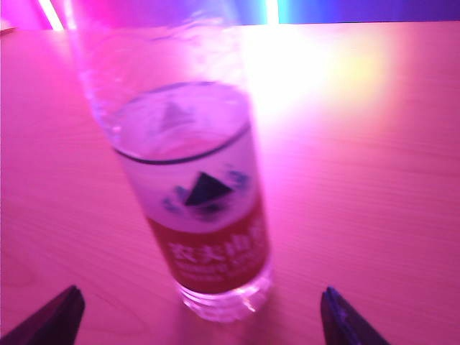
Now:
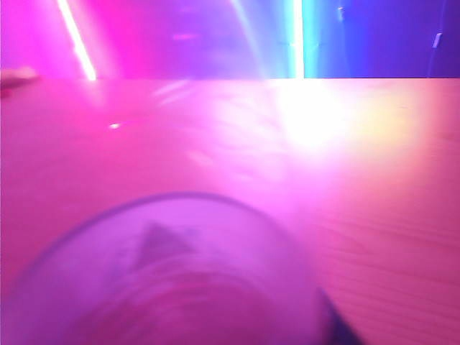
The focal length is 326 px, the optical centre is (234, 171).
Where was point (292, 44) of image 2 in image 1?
out of view
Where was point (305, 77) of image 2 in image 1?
[279, 22]
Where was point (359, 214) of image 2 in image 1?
[308, 127]
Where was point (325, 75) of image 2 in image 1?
[299, 21]
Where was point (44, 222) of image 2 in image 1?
[56, 149]
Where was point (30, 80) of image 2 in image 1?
[5, 32]
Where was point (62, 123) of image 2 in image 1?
[48, 71]
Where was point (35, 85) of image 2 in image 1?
[10, 36]
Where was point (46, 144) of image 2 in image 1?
[38, 89]
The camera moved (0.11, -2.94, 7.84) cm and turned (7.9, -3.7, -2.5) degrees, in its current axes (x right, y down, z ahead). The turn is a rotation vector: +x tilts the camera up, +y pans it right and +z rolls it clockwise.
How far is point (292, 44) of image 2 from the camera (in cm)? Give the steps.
Same point in image 1: out of view, so can't triangulate
Depth ≈ 171.5 cm
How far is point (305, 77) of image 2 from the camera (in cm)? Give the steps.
Same point in image 1: (279, 22)
Lens distortion: small
With the camera's turn undone = (279, 22) rotated by (-7.9, 3.7, 2.5) degrees = (303, 75)
Shift in x = 303 - 305 = -2 px, too small to triangulate
Depth ≈ 178.0 cm
